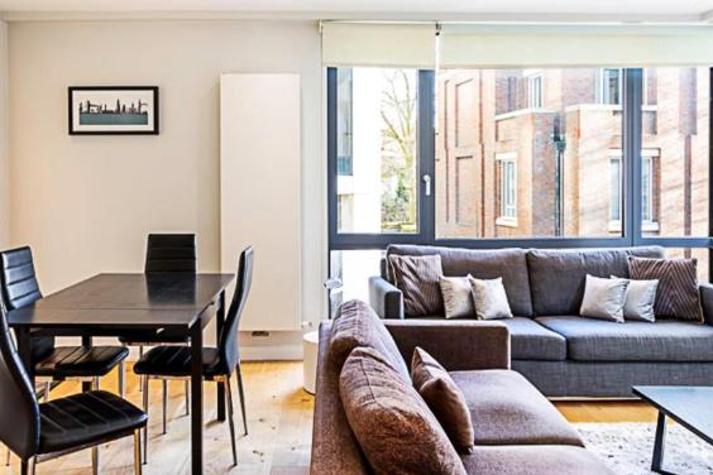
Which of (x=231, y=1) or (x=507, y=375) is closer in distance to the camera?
(x=507, y=375)

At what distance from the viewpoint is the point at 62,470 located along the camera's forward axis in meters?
3.29

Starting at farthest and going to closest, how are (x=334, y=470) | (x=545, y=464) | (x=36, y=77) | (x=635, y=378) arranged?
(x=36, y=77) > (x=635, y=378) > (x=545, y=464) > (x=334, y=470)

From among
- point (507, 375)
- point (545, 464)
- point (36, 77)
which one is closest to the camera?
point (545, 464)

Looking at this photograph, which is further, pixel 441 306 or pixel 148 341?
pixel 441 306

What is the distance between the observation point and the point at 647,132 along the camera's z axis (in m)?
5.54

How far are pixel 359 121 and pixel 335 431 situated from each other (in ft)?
12.3

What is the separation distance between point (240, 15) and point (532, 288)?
2861mm

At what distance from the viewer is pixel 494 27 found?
5.26m

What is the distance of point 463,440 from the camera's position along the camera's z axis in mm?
2269

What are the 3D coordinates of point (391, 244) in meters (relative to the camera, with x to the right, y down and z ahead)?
(0.26, 0.05, 5.35)

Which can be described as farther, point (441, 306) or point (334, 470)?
point (441, 306)

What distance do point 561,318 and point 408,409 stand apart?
323 cm

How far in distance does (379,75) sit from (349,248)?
4.40ft

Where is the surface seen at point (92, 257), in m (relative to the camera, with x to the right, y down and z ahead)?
(-1.98, 0.14, 5.25)

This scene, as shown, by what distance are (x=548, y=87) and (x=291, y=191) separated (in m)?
2.14

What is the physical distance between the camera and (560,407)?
431cm

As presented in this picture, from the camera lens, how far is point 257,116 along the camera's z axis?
5076mm

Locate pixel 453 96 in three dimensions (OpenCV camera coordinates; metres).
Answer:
(0.74, -1.08, 5.42)

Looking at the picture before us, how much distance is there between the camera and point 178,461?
3398mm

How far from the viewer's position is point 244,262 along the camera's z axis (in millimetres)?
3543

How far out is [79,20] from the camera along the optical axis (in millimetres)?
5097

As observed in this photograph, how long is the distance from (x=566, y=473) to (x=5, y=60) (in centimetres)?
478
